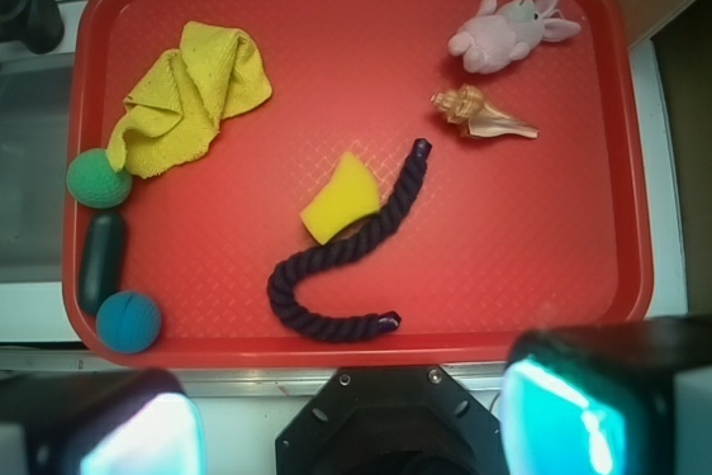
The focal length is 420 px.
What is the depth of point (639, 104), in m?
0.298
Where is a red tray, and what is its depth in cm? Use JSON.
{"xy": [523, 233], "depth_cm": 28.1}
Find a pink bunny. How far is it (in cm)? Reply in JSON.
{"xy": [498, 37], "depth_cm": 26.7}
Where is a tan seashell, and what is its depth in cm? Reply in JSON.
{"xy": [465, 107], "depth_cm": 26.8}
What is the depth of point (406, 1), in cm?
29.6
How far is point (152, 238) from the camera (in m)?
0.276
